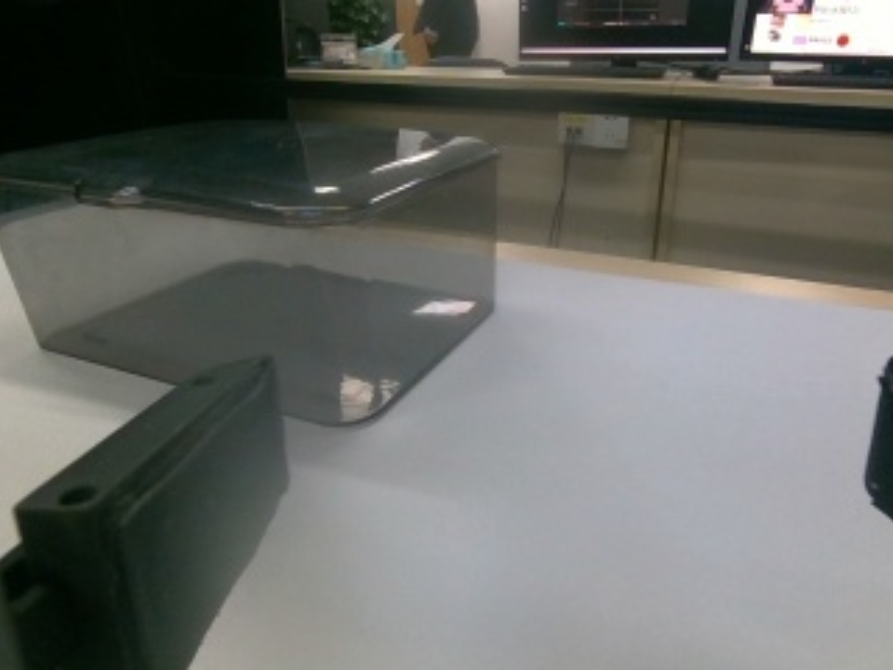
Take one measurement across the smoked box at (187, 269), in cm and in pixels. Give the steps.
Physical span ≈ 25.9 cm
Endpoints: (7, 266), (496, 275)
Span in the image = √((496 - 7)² + (275 - 266)²) = 489 px
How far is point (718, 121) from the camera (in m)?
1.364
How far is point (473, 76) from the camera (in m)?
1.483
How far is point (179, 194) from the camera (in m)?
0.249
